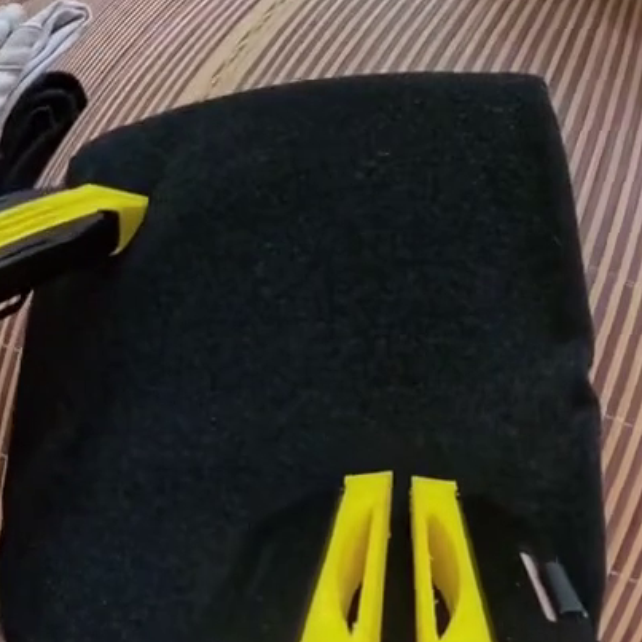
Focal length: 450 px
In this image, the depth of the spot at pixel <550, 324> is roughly 7.3 inches.
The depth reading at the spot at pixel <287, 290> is 8.9 inches.
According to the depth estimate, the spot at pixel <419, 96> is 9.2 inches from the camera.
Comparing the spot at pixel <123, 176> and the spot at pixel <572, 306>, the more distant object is the spot at pixel <123, 176>.
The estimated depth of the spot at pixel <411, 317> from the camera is 8.1 inches.
